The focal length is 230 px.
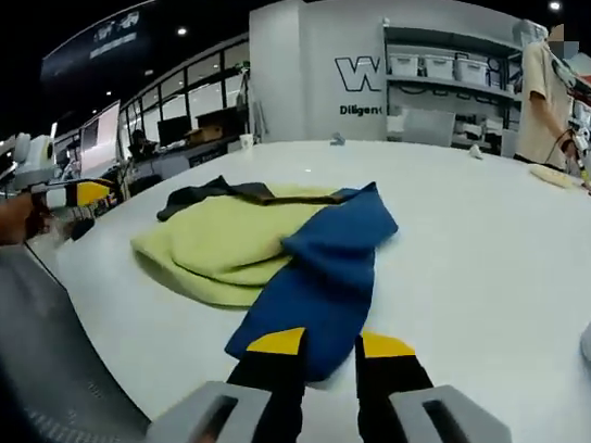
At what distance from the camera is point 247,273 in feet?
0.72

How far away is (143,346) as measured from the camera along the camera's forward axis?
0.512 ft

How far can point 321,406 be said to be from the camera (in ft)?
0.36

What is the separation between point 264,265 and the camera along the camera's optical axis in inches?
9.28

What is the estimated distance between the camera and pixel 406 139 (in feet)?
5.74

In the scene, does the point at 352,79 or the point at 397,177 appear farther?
the point at 352,79

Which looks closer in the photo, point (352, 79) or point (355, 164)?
point (355, 164)

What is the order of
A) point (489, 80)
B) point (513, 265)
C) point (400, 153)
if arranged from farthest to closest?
point (489, 80) → point (400, 153) → point (513, 265)

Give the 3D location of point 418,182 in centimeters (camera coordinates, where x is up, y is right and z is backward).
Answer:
(8.8, 27.2, -45.4)

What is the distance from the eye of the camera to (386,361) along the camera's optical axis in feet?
0.24

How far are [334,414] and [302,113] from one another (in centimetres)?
280.2

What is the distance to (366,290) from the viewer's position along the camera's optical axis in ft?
0.56

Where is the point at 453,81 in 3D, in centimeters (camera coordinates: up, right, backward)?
(127.8, 134.6, -139.9)

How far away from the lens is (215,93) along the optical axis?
3.59 metres

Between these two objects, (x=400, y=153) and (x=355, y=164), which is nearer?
(x=355, y=164)

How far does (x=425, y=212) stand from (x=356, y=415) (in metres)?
0.31

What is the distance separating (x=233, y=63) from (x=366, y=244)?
4.25 metres

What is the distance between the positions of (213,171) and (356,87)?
7.669 feet

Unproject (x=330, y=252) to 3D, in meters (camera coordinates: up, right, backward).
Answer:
(-0.030, 0.034, -0.221)

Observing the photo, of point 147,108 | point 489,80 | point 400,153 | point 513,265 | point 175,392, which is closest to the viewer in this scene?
point 175,392

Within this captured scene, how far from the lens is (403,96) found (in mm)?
2155

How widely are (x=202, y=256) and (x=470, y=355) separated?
0.903 ft

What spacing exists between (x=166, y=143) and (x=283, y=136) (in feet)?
5.16
